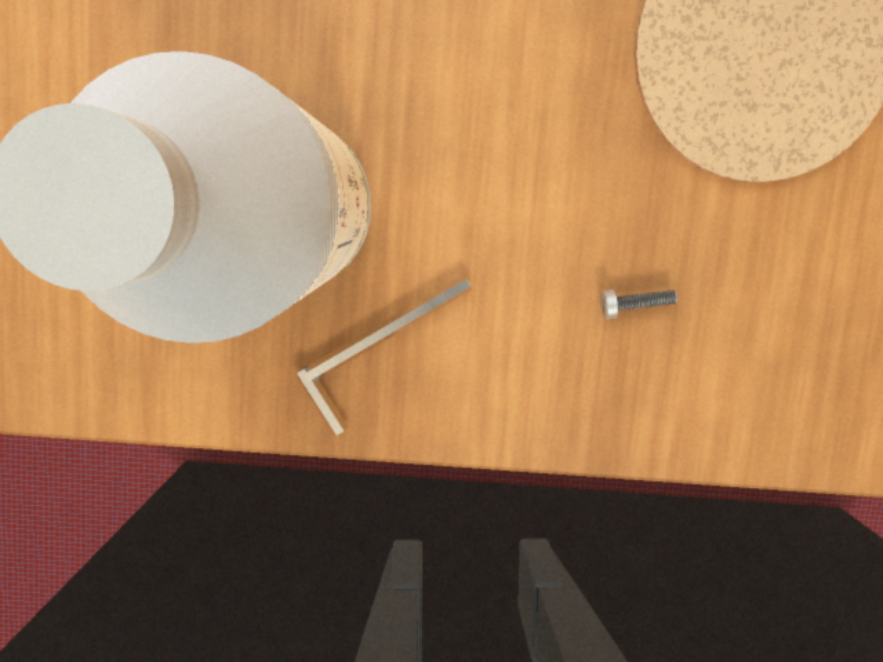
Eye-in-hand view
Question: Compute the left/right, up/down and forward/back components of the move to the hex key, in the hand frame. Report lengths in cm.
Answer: left 2.9, up 1.5, forward 15.7

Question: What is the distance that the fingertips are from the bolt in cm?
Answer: 17.4

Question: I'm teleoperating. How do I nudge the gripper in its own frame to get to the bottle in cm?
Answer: left 5.4, up 6.9, back 0.4

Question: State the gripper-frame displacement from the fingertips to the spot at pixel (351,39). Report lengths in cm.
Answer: left 3.5, up 13.1, forward 16.3

